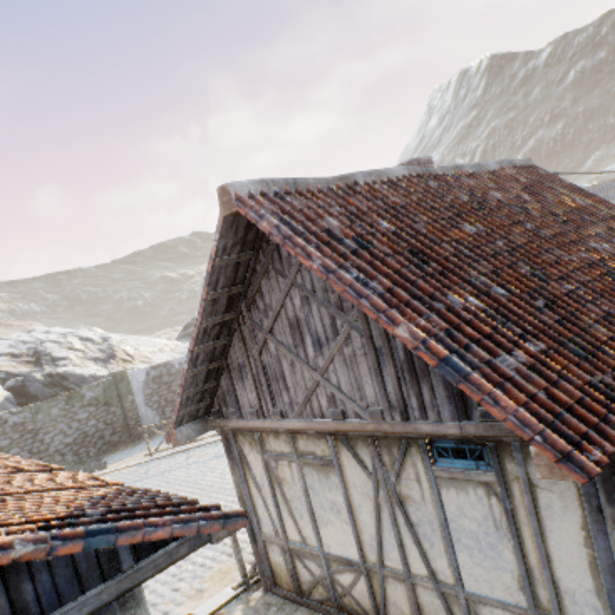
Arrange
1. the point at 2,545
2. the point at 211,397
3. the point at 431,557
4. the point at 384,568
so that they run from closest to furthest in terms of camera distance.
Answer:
the point at 2,545 → the point at 431,557 → the point at 384,568 → the point at 211,397

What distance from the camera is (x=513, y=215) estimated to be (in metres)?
8.07

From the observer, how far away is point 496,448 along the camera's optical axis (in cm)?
533

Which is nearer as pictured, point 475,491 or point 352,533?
point 475,491

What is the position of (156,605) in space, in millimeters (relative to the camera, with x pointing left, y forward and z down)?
(2688, 9121, 5281)

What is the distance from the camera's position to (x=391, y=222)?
6.56 m

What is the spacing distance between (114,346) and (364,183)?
28.7m

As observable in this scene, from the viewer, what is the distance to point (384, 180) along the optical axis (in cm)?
767

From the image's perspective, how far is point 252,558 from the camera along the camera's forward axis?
10033mm

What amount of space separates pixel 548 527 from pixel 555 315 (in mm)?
2072

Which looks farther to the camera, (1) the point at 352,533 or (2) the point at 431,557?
(1) the point at 352,533

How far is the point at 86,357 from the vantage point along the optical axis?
30.8 metres

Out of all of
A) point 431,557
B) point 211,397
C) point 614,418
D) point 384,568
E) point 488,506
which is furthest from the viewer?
point 211,397

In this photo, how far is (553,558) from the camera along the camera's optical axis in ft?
16.9

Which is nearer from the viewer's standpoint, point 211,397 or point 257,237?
point 257,237

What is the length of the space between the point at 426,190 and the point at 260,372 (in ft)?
11.5

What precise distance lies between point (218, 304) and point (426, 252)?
8.71 feet

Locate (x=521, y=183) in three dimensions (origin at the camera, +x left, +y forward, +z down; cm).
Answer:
(-370, 975, -215)

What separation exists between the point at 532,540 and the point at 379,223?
3.69m

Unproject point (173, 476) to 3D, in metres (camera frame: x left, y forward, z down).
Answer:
(4.30, 16.57, 5.39)

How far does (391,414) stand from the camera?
5.79 metres

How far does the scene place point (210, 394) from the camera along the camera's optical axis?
8115mm

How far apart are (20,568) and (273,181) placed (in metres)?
4.60
